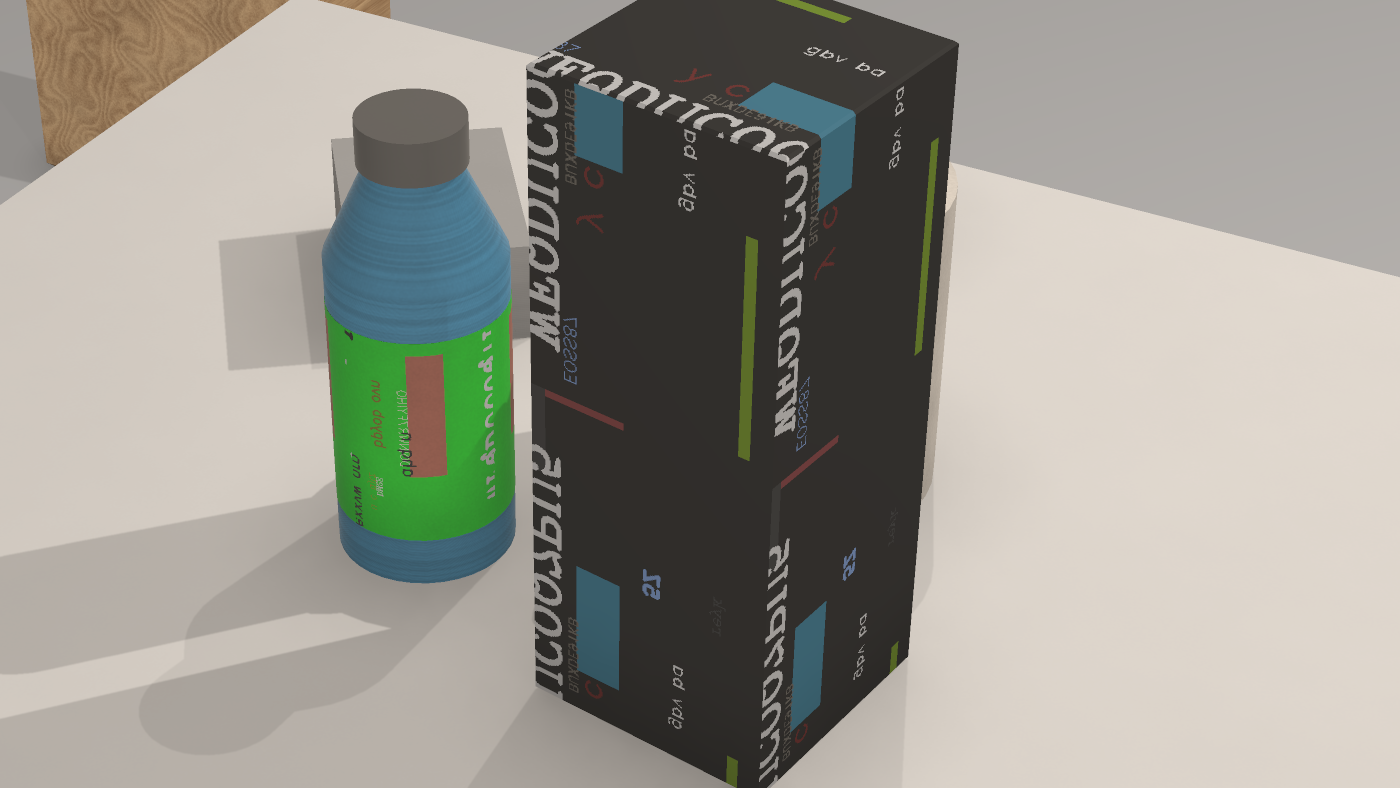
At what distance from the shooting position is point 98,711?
0.727m

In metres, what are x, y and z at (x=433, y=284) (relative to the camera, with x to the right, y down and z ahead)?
(-0.069, -0.028, 0.721)

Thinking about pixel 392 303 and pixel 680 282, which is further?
pixel 392 303

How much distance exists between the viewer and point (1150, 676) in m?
0.748

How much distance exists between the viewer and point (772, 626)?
67.4 cm

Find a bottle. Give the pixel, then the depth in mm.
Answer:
(420,348), 730 mm

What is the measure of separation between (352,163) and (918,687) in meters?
0.278

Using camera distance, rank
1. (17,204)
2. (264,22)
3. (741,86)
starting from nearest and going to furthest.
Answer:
(741,86)
(17,204)
(264,22)

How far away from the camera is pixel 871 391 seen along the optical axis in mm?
674

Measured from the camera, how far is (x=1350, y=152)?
93.30 inches

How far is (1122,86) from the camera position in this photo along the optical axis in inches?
96.84

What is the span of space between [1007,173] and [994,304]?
4.740 ft

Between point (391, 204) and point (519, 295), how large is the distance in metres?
0.154

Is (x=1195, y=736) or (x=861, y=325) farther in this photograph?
(x=1195, y=736)

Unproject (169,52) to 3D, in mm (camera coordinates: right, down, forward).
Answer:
(-415, -267, 2174)

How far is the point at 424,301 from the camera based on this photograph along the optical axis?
2.368 ft

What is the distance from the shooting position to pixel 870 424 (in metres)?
0.680

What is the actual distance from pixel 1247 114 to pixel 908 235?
1.825 meters
